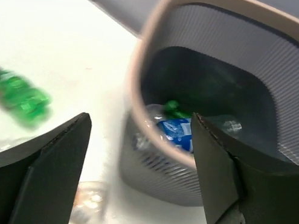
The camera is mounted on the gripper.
What is the Euclidean distance from the gripper fingertips to the blue-labelled bottle at (177, 128), in millimetres? A rough figure will do. Say it as you would aloud.
Answer: two hundred fifty-two millimetres
